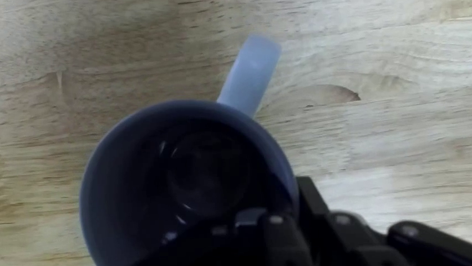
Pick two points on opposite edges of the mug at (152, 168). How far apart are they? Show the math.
True span ≈ 7.5 cm
Edges: (80, 193), (265, 130)
Span in the image = sqrt((265 - 80)^2 + (193 - 130)^2) = 195 px
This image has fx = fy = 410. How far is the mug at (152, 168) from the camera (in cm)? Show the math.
Depth = focal length * true span / span in the image = 410 * 7.5 / 195 = 15.8 cm
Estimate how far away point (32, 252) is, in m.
0.315
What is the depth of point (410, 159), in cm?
29.9
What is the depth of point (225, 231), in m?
0.121
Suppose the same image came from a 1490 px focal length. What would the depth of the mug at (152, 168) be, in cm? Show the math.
Depth = focal length * true span / span in the image = 1490 * 7.5 / 195 = 57.3 cm
